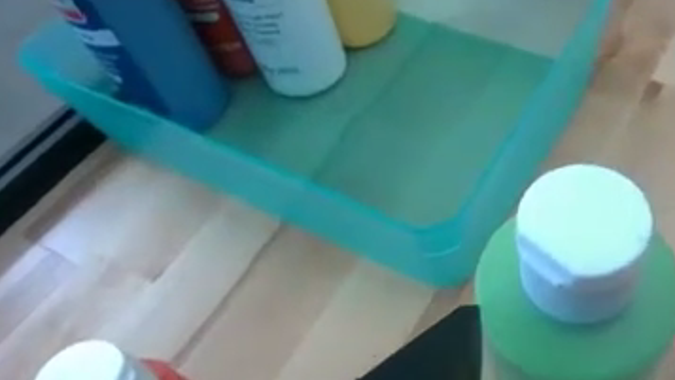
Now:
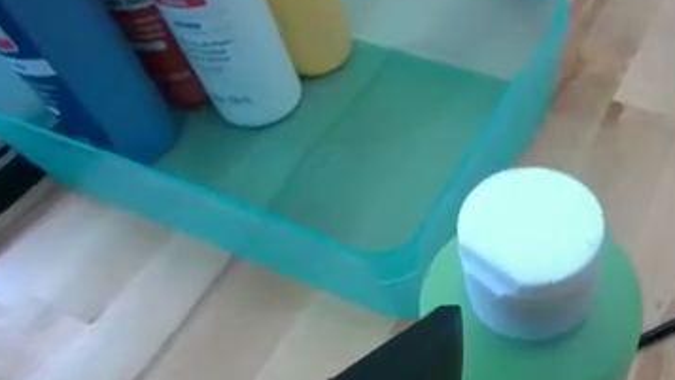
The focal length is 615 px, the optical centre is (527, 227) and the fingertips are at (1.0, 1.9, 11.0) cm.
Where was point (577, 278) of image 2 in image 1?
[625, 271]
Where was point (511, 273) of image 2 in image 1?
[565, 265]
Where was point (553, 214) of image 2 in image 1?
[606, 211]
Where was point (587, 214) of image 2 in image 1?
[637, 210]
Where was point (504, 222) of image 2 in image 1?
[562, 218]
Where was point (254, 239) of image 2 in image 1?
[301, 206]
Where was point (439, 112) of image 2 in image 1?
[480, 87]
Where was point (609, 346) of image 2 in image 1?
[647, 333]
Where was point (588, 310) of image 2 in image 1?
[632, 299]
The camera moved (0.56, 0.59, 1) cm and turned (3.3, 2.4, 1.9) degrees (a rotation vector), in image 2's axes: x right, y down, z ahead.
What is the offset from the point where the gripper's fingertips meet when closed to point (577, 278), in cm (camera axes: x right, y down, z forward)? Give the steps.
In image 1: (625, 271)
Lens distortion: small
Without the rotation = (625, 271) rotated by (-3.3, -2.4, -1.9) degrees = (601, 304)
Disparity in y = 304 - 278 = 26 px
Pixels from centre = 304 - 227 = 77 px
Depth = (focal length * move down - pixels from centre * move ahead) / disparity = (615 * 0.59 - 77 * 1) / 26 = (362.85 - 77) / 26 = 285.85 / 26 = 11.0 cm
Right of the camera = (x - centre x) * depth / focal length = (577 - 527) * 11.0 / 615 = 0.9 cm
Down from the camera = (y - centre y) * depth / focal length = (278 - 227) * 11.0 / 615 = 0.9 cm
From the fingertips = (right, down, depth) - fingertips = (0.9, 0.9, 11.0) - (1.0, 1.9, 11.0) = (-0.1, -1.0, 0.0) cm
Would the fingertips close on that exact spot? yes
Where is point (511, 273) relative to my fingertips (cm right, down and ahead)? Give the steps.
In image 1: (565, 265)
Lens distortion: small
Without the rotation = (565, 265) rotated by (-3.3, -2.4, -1.9) degrees = (541, 300)
Disparity in x = 541 - 511 = 30 px
Pixels from centre = 541 - 527 = 14 px
Depth = (focal length * move right - pixels from centre * move ahead) / disparity = (615 * 0.56 - 14 * 1) / 30 = (344.4 - 14) / 30 = 330.4 / 30 = 11.0 cm
Right of the camera = (x - centre x) * depth / focal length = (511 - 527) * 11.0 / 615 = -0.3 cm
Down from the camera = (y - centre y) * depth / focal length = (273 - 227) * 11.0 / 615 = 0.8 cm
From the fingertips = (right, down, depth) - fingertips = (-0.3, 0.8, 11.0) - (1.0, 1.9, 11.0) = (-1.3, -1.1, 0.0) cm
Would the fingertips close on that exact spot? maybe
